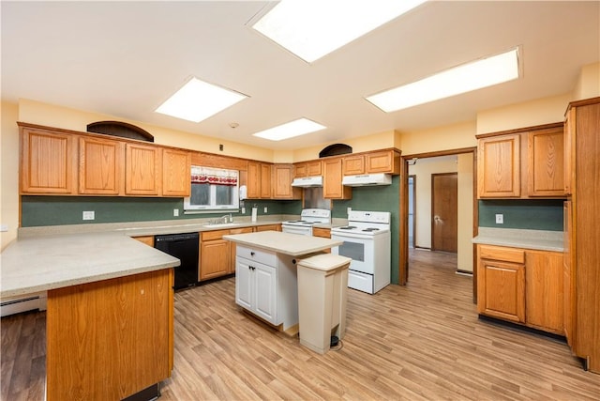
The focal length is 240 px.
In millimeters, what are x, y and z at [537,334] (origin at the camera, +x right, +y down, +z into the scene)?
(2484, 1401, 2506)

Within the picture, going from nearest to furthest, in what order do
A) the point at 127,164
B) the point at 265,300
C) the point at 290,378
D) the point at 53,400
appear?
the point at 53,400, the point at 290,378, the point at 265,300, the point at 127,164

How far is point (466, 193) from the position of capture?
14.9 ft

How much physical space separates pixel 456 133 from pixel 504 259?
1893 mm

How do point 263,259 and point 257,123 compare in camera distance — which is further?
point 257,123

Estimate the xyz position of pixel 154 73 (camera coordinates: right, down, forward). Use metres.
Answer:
(-1.37, -1.19, 2.25)

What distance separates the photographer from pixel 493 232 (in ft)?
10.3

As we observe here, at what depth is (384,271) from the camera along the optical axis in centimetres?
392

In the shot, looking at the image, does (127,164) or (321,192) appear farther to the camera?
(321,192)

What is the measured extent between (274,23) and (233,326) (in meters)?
2.83

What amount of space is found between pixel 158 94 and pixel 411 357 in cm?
367

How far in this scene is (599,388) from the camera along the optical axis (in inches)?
70.4

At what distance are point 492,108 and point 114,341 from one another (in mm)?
4361

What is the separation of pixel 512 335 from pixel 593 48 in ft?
8.74

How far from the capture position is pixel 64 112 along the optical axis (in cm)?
303

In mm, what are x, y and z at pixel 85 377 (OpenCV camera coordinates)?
(-1285, 1057, 1438)

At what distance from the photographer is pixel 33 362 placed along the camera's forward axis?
79.7 inches

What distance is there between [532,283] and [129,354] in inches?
145

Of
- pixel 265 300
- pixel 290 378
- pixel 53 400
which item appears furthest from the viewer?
pixel 265 300

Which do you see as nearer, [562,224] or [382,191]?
[562,224]

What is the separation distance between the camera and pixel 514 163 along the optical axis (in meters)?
2.78

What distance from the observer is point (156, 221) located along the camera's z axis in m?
3.96

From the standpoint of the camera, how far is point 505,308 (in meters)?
2.63
